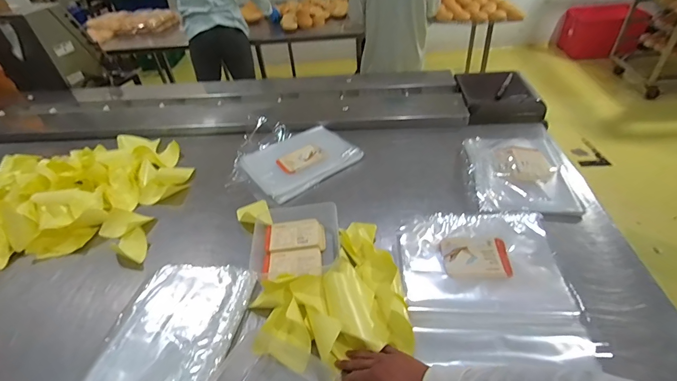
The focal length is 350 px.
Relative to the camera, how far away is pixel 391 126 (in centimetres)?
121.1

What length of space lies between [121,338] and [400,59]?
1.737 m

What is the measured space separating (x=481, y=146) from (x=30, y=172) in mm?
1378

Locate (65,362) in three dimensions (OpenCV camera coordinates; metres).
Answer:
(-0.525, 0.329, 0.673)

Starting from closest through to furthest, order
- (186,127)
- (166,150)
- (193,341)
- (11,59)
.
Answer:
1. (193,341)
2. (166,150)
3. (186,127)
4. (11,59)

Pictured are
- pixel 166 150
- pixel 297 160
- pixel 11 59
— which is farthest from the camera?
pixel 11 59

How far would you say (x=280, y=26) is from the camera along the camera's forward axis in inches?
98.30

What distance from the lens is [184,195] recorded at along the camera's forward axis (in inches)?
42.16

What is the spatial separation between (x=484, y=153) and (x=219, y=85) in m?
1.512

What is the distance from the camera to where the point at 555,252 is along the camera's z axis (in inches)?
28.80

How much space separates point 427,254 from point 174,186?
0.786 m

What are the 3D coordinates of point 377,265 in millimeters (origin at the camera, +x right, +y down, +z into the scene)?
(86, 164, 766)

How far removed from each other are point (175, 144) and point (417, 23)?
1.308m

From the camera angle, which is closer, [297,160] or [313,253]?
[313,253]

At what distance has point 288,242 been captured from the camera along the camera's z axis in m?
0.834

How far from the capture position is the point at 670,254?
5.217ft

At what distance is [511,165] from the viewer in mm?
950

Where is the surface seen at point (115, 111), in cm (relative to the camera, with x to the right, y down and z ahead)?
(-97.9, -34.4, 153.8)

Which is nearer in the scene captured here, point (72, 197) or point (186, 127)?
point (72, 197)

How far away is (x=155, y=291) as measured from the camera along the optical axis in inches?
30.15

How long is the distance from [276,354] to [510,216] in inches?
22.61

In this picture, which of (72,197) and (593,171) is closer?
(72,197)

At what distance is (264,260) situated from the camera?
0.807 m
